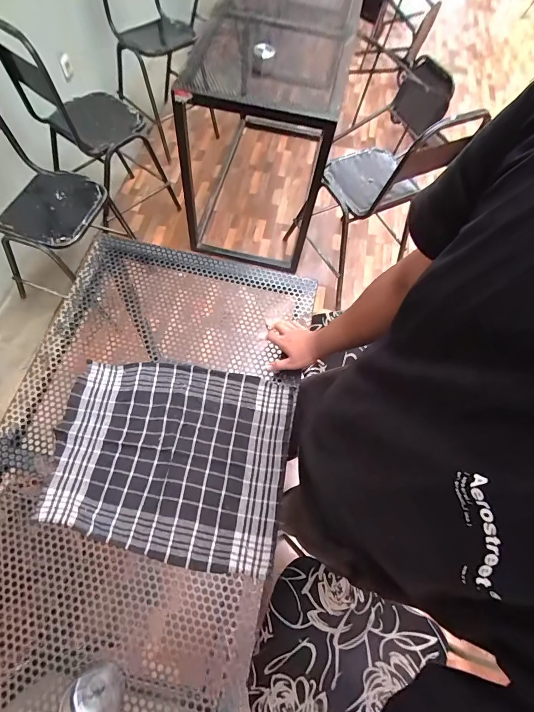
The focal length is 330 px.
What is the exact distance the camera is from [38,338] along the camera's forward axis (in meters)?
1.505

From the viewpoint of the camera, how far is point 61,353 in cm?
72.1

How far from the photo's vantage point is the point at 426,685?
19.4 cm

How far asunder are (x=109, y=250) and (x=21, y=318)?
944mm

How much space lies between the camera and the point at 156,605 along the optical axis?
20.64 inches

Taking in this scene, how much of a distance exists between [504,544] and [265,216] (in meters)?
2.027

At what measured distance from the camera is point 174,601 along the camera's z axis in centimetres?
53.2

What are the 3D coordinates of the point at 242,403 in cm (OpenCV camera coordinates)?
(-5.7, 10.8, 71.2)

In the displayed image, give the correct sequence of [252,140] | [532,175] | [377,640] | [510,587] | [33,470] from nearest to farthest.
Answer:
1. [510,587]
2. [532,175]
3. [33,470]
4. [377,640]
5. [252,140]

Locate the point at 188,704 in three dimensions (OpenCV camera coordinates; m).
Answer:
(-0.125, 0.558, 0.468)

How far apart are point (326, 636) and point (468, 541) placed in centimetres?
79.2

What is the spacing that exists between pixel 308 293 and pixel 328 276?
95.6 centimetres

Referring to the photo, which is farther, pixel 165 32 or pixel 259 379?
pixel 165 32

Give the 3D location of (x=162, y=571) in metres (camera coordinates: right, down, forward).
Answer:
(-0.190, 0.392, 0.551)

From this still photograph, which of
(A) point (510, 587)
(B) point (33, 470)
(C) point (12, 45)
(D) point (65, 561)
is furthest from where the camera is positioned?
(C) point (12, 45)

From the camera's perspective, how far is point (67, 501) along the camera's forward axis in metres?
0.582

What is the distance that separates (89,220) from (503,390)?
54.59 inches

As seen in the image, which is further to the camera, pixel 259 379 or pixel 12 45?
pixel 12 45

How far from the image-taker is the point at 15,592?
1.685ft

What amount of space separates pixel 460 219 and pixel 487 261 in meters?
0.094

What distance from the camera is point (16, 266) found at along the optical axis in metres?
1.337

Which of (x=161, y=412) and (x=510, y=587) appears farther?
(x=161, y=412)

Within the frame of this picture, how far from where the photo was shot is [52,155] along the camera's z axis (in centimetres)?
174.5
